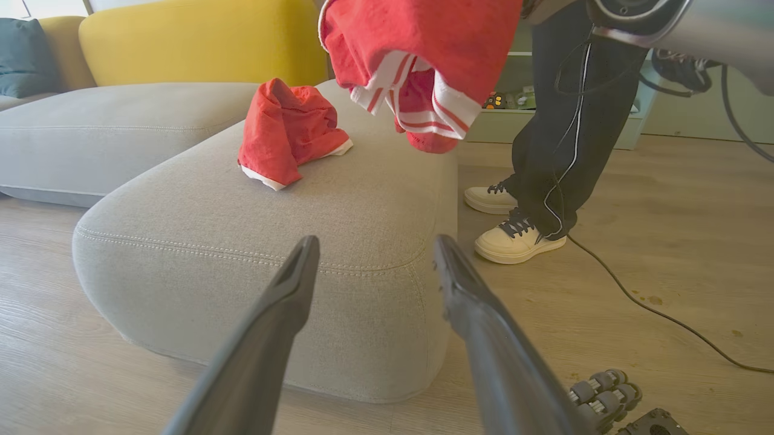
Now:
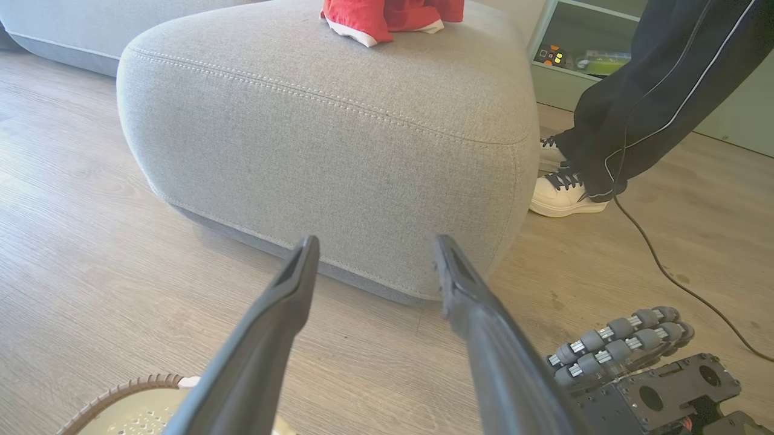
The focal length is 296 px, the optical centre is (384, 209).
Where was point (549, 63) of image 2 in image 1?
[491, 107]
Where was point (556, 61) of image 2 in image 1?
[497, 104]
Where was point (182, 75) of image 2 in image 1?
[122, 250]
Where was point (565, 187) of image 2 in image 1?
[518, 234]
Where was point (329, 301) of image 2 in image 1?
[301, 411]
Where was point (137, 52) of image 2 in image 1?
[84, 232]
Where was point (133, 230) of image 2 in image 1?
[112, 370]
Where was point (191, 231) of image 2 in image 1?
[166, 360]
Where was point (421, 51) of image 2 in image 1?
[328, 182]
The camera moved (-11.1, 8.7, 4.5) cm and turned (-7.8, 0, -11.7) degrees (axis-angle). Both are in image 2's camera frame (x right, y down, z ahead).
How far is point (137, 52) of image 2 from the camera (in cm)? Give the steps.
Match in image 1: (84, 232)
Lens distortion: too large to triangulate
Depth by eye ≈ 35.0 cm
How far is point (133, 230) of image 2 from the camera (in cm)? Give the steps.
Match in image 1: (112, 370)
Lens distortion: too large to triangulate
Depth by eye ≈ 54.0 cm
